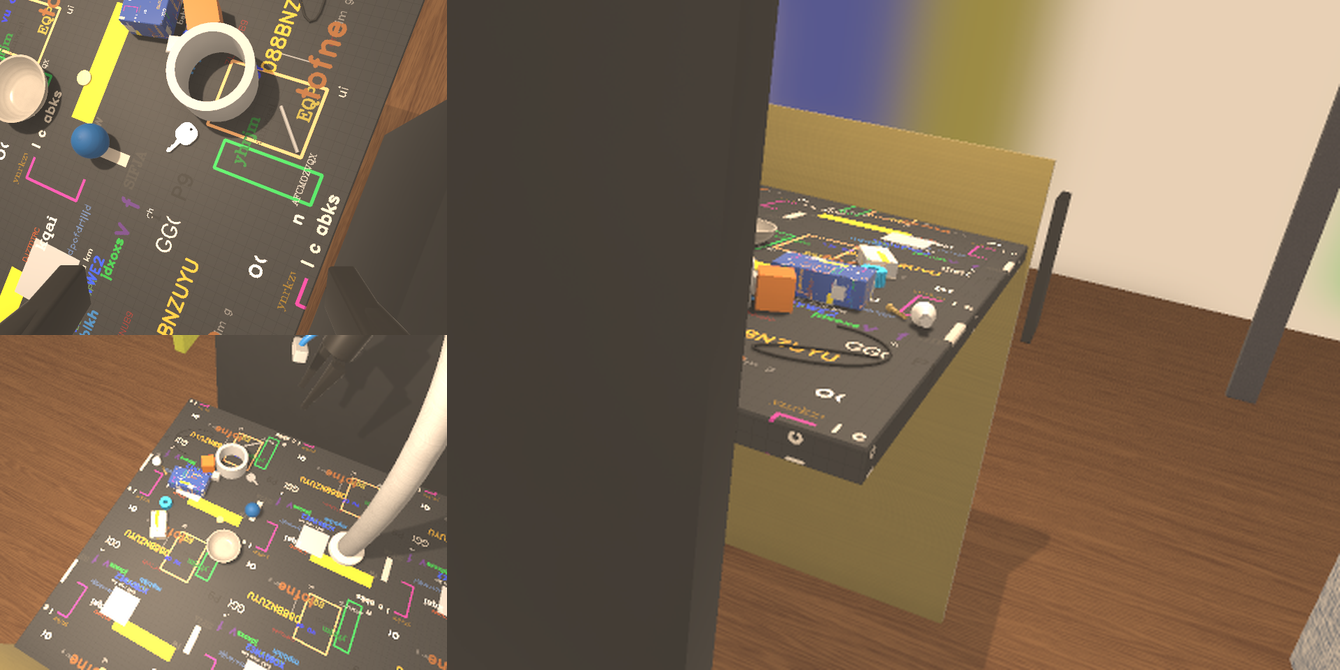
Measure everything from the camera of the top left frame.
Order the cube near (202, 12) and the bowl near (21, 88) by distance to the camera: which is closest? the cube
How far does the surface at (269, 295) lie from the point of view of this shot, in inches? about 12.8 in
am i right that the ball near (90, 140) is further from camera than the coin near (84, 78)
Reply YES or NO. NO
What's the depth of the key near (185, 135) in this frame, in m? about 0.357 m
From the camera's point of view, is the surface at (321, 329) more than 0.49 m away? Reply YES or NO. YES
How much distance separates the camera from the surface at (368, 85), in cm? about 32.5 cm
